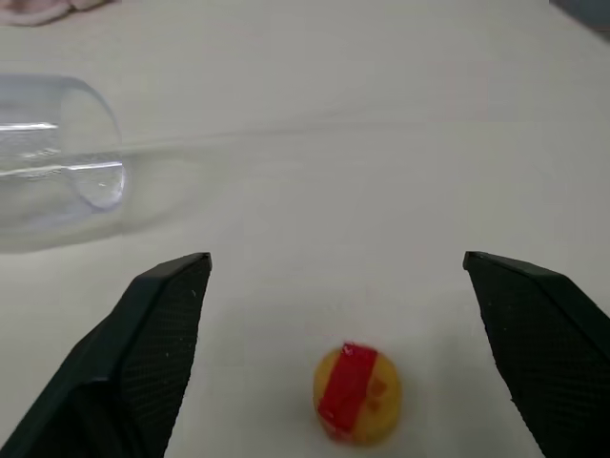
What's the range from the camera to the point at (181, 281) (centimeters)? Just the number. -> 8.0
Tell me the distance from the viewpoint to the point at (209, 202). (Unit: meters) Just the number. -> 0.193
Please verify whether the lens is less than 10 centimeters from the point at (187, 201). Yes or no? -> no
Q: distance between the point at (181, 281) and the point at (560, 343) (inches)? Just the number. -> 2.9
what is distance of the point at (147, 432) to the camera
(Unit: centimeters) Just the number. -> 6.3
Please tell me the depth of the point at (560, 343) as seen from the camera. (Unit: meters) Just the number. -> 0.066
